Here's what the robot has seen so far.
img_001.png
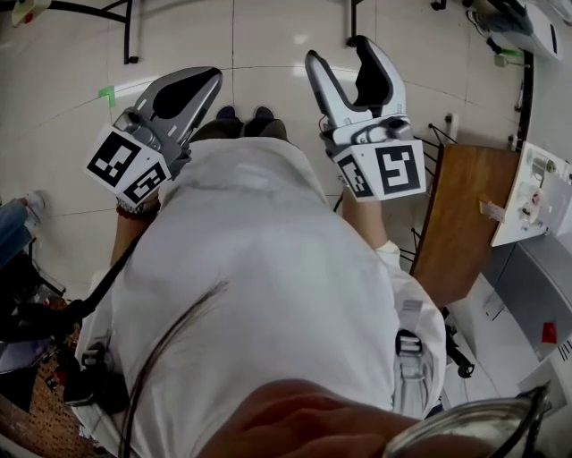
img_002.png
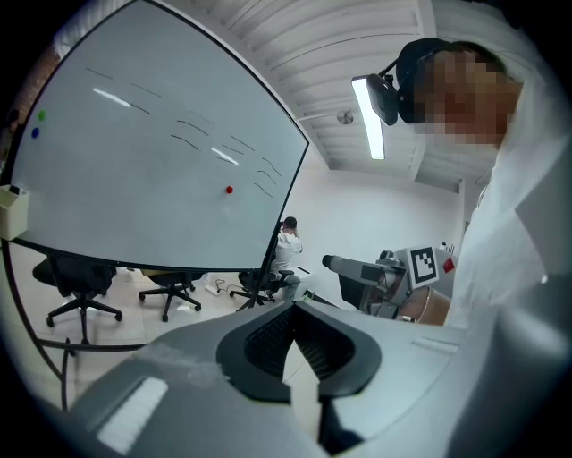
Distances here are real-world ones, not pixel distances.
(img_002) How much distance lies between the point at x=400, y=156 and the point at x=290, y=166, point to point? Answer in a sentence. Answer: The vector from the point at x=400, y=156 to the point at x=290, y=166 has a length of 2.31 metres.
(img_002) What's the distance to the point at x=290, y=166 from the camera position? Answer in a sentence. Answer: The distance from the camera to the point at x=290, y=166 comes out to 0.78 metres.
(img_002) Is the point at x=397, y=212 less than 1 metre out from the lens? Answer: Nope
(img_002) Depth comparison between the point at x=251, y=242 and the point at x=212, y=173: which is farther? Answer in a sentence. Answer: As for the point at x=251, y=242 and the point at x=212, y=173, the farther away is the point at x=251, y=242.
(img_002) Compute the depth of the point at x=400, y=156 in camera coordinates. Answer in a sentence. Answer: The distance from the camera to the point at x=400, y=156 is 1.73 metres.
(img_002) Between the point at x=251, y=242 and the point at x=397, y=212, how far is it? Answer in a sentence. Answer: A straight line from the point at x=397, y=212 to the point at x=251, y=242 would be 2.53 metres long.
